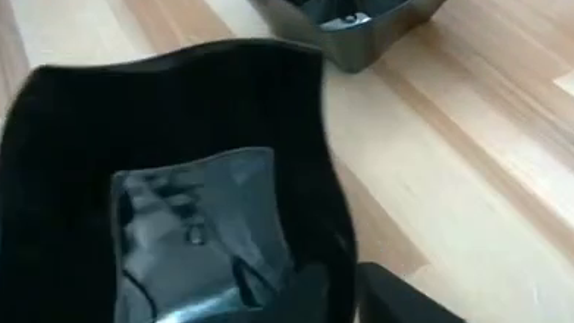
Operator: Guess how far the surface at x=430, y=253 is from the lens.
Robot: 5.5 inches.
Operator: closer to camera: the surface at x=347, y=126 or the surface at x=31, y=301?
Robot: The surface at x=31, y=301.
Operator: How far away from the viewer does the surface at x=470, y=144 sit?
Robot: 6.6 inches.
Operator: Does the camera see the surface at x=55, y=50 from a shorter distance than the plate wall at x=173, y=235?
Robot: Nope.
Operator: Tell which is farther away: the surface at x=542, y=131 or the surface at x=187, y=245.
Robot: The surface at x=542, y=131.
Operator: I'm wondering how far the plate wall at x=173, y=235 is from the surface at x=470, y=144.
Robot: 4.2 inches.
